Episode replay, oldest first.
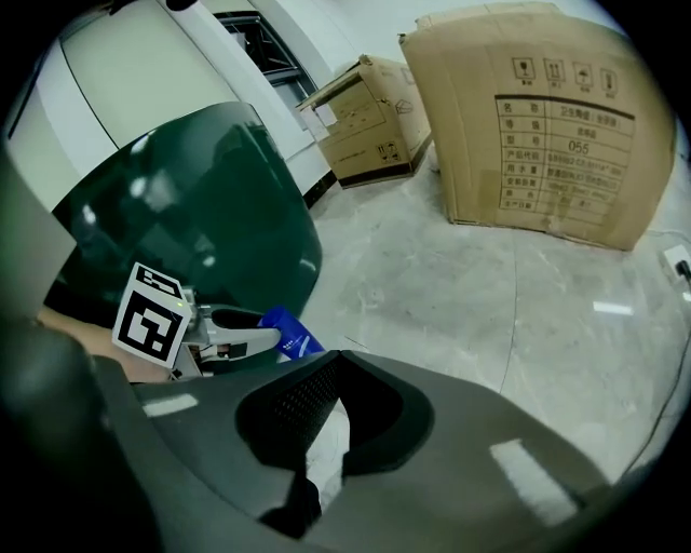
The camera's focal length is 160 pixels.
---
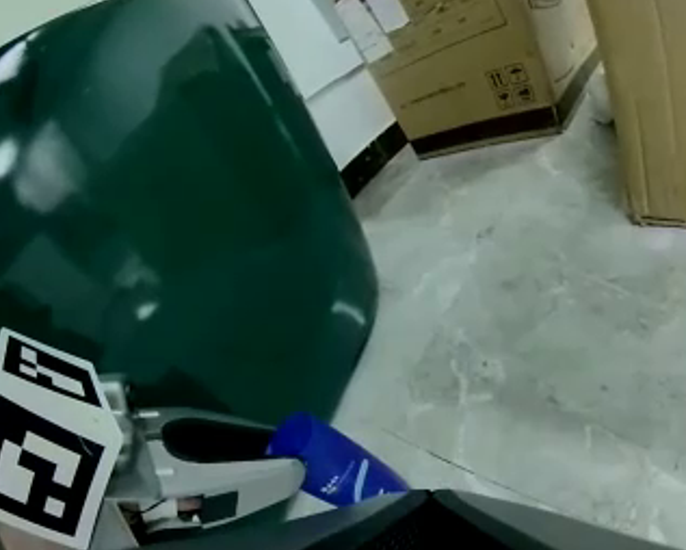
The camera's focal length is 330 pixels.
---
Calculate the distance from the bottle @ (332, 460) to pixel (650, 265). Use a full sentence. Measured point to point, the bottle @ (332, 460) and pixel (650, 265) are 40.2 centimetres apart.
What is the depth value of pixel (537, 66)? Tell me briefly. By my estimate, pixel (537, 66) is 55.3 centimetres from the camera.
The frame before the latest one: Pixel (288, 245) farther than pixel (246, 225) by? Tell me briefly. The range offset of pixel (288, 245) beyond pixel (246, 225) is 9.5 centimetres.
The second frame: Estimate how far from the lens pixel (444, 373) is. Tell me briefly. Measured from the camera, pixel (444, 373) is 37.2 centimetres away.
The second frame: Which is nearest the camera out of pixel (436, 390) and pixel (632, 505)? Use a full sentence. Looking at pixel (436, 390) and pixel (632, 505), the camera sits closer to pixel (632, 505).
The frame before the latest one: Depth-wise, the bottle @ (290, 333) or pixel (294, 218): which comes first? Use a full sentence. Comparing the bottle @ (290, 333) with pixel (294, 218), the nearer to the camera is the bottle @ (290, 333).
